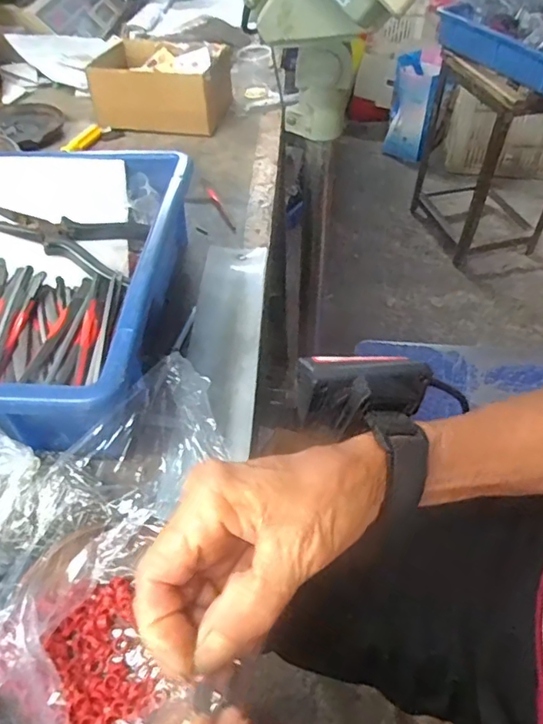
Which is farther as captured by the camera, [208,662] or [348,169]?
[348,169]

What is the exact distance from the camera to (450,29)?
1.27 metres

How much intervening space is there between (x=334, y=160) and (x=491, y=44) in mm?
626

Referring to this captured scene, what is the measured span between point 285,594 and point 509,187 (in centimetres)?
187.8

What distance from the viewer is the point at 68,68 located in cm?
75.0

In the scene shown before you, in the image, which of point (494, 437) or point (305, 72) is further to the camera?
point (305, 72)

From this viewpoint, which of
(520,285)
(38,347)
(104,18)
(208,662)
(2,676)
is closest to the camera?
(208,662)

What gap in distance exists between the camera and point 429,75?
1830 millimetres

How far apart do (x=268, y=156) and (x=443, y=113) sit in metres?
1.61

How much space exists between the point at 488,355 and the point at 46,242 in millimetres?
932

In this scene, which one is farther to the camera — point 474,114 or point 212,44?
point 474,114

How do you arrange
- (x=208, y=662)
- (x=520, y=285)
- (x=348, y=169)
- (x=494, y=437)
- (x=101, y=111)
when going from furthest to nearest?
(x=348, y=169) → (x=520, y=285) → (x=101, y=111) → (x=494, y=437) → (x=208, y=662)

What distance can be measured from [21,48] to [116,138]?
21.9cm

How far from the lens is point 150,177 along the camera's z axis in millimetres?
461

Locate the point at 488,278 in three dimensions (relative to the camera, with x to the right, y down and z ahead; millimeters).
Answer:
(592, -228, 1442)

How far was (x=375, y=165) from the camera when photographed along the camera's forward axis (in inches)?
73.23

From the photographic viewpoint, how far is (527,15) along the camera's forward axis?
127.4 centimetres

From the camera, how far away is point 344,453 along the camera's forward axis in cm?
23.4

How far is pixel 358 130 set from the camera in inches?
84.52

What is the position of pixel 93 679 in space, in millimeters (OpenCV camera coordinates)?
(-82, 147, 244)

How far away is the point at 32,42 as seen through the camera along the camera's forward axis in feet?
2.38

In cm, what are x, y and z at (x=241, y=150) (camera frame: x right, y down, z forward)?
(-3.5, -25.0, 62.1)

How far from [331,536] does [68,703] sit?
0.462ft
